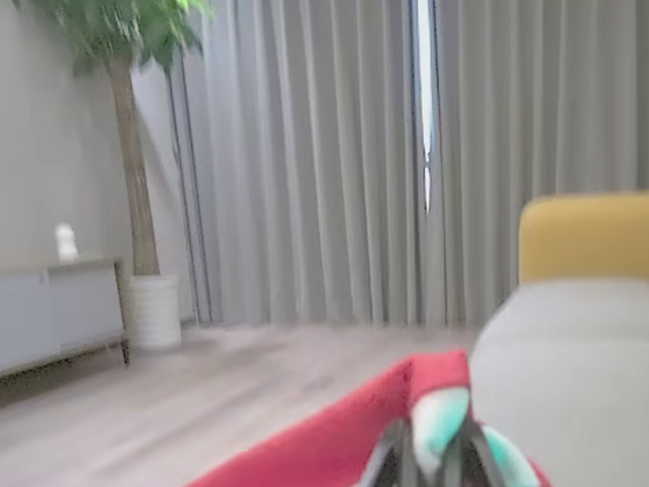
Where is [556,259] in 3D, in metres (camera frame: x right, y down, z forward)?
(0.913, 0.053, 2.635)

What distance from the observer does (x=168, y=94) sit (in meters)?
4.157

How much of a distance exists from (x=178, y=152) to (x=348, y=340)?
1551 millimetres

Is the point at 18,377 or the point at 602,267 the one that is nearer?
the point at 602,267

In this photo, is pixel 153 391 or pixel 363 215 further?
pixel 363 215

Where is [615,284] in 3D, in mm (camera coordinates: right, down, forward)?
(1034, 131, 2333)

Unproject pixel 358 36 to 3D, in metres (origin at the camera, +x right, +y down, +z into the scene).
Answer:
(0.191, -1.040, 3.777)

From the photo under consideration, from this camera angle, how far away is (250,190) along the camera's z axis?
404.2 centimetres

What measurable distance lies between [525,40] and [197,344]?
7.305 feet

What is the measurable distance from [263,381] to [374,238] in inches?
53.36

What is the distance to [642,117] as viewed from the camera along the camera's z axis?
3.269 metres

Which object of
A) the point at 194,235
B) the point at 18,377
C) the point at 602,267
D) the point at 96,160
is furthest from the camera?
the point at 194,235

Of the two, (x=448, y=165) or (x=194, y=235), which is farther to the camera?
(x=194, y=235)

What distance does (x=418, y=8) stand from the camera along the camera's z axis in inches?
143.88

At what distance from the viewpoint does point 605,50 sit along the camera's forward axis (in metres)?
3.330

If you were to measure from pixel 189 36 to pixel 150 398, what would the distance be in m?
1.685

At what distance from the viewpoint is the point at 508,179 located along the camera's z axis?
352.1 centimetres

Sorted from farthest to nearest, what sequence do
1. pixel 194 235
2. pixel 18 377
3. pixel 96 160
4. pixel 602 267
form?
pixel 194 235 > pixel 96 160 > pixel 18 377 > pixel 602 267

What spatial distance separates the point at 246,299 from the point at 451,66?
5.566 feet

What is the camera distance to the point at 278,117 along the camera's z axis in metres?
3.963

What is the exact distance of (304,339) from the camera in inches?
139.50

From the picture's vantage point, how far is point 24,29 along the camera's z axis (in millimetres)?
3235

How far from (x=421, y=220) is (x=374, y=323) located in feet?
2.046
